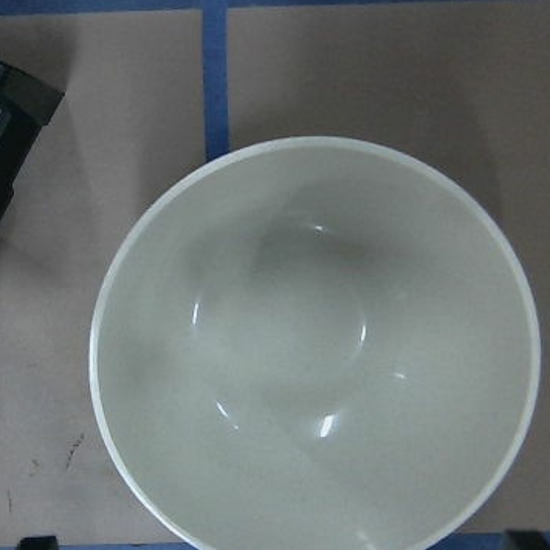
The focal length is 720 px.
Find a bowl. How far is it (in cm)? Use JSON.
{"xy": [313, 358], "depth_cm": 31.1}
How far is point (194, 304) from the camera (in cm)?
29.9
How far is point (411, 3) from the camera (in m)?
0.288
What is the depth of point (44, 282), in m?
0.308
